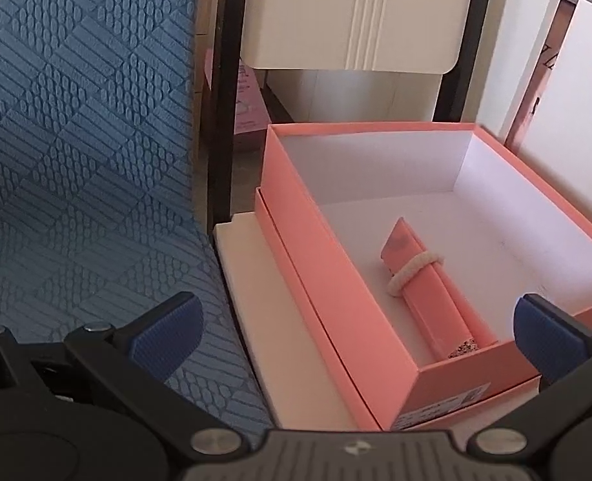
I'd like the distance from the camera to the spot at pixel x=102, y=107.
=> 489 mm
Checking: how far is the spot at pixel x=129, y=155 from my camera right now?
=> 526 mm
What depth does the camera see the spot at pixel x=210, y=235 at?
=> 578 mm
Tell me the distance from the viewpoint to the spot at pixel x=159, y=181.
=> 547 mm
